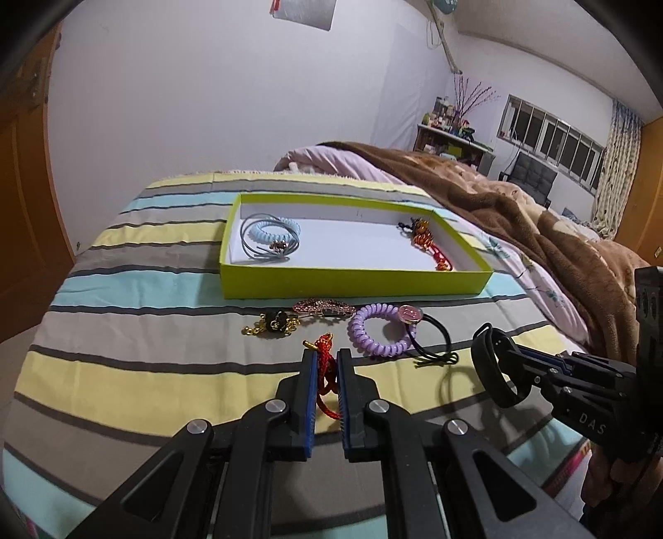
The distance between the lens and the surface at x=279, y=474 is 11 centimetres.
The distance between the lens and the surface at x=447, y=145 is 207 centimetres.
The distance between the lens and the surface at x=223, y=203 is 33 centimetres.
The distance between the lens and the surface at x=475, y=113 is 185 centimetres.
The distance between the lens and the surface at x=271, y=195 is 30 centimetres.
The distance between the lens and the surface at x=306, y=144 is 142 centimetres.
